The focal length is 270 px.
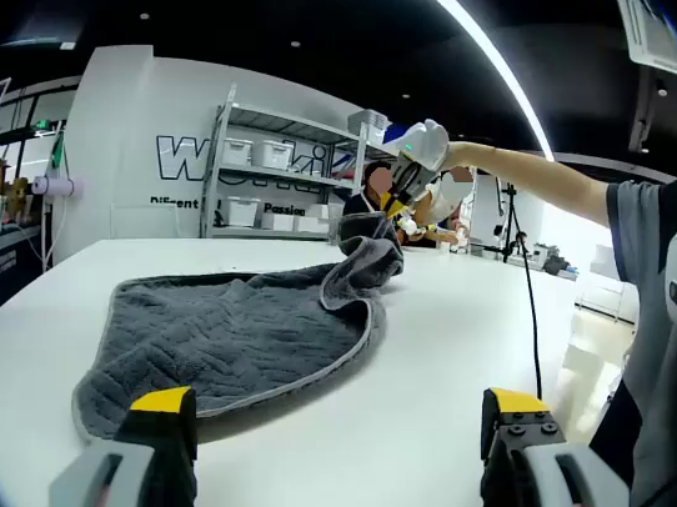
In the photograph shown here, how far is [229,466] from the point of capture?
106 millimetres

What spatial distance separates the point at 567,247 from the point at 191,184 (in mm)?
6819

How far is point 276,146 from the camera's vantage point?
8.112ft

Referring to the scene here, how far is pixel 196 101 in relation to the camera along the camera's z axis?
2437 millimetres

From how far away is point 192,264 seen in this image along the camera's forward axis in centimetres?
59.5

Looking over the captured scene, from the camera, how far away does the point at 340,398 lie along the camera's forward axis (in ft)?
0.63

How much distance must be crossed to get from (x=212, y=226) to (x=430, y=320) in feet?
8.02

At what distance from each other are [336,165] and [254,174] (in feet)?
5.48

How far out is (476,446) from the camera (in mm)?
130

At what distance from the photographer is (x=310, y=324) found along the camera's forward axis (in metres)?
0.31

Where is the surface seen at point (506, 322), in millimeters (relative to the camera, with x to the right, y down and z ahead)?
(307, 122, 402)

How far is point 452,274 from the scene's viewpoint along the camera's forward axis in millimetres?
895

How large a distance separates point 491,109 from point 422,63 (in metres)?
1.65

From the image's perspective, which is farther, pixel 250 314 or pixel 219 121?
pixel 219 121

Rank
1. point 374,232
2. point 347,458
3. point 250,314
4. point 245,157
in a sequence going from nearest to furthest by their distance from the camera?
point 347,458, point 250,314, point 374,232, point 245,157

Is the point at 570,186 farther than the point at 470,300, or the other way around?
the point at 470,300

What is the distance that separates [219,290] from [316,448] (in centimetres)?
30.9

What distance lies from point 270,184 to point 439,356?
328.5 centimetres

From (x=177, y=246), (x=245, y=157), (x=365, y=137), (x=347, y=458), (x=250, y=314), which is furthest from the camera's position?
(x=365, y=137)

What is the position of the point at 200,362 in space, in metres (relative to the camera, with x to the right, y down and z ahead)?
(-0.111, 0.084, 0.177)

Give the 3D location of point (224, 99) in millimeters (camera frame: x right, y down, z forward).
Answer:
(-1422, -1922, 2647)

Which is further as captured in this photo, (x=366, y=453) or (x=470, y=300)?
(x=470, y=300)

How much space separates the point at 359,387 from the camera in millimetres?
209
